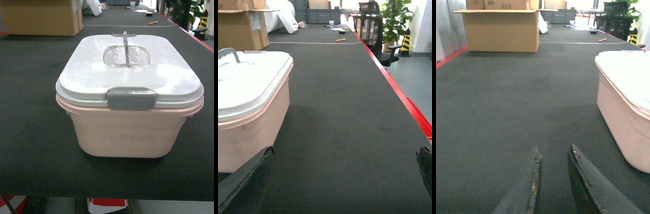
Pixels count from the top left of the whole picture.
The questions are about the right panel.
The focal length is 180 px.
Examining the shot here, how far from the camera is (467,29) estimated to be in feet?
3.62

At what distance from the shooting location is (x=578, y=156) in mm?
84

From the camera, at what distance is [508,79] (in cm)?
77.4

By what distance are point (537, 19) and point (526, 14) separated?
0.330ft

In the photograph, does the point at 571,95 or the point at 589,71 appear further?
the point at 589,71

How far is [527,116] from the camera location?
519mm

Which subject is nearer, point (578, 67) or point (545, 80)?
point (545, 80)

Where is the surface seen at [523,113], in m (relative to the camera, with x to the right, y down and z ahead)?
(-0.059, 0.019, 0.534)

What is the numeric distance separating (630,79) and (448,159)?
15.59 inches

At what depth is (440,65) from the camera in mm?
929

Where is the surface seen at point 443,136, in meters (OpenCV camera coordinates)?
(-0.246, 0.075, 0.435)

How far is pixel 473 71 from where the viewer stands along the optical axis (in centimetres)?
86.3

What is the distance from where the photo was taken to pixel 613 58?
451mm

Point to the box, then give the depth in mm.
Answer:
(632,129), 321 mm

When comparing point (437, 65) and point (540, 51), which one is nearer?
point (437, 65)

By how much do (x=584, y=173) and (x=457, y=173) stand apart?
1.119 ft

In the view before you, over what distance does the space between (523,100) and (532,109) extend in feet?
0.23

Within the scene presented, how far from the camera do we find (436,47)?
3.218ft
